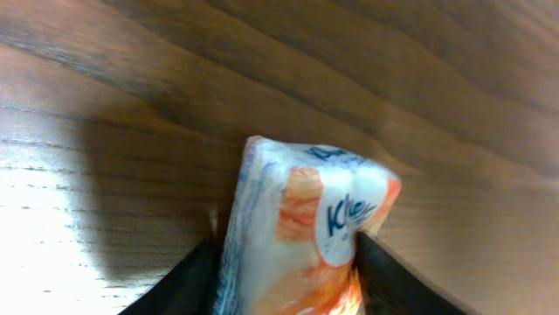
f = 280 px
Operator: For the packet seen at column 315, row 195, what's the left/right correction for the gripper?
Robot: right by 10 mm
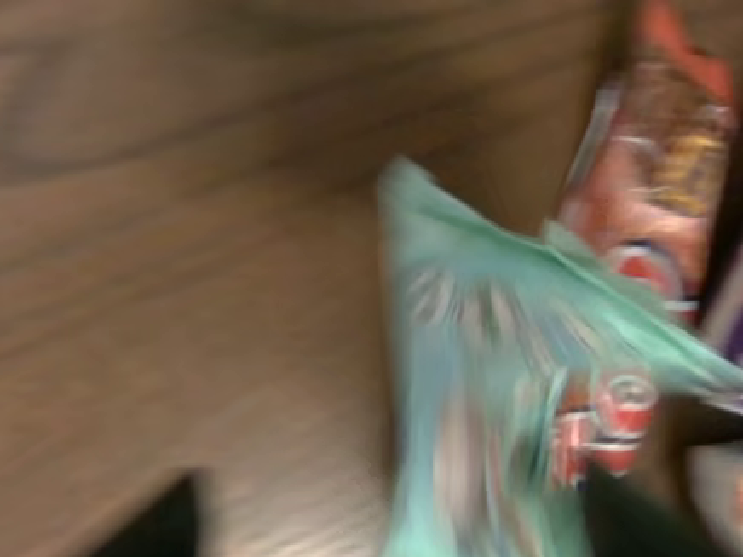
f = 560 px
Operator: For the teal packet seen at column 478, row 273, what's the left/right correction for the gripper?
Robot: right by 36 mm
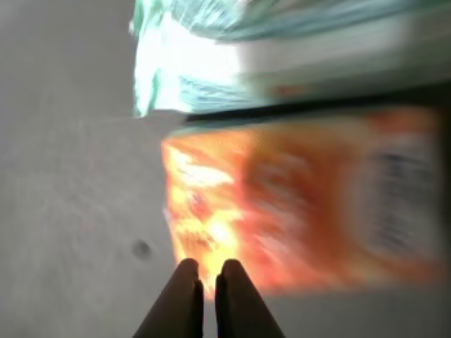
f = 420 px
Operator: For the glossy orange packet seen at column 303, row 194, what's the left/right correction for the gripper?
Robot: right by 27 mm
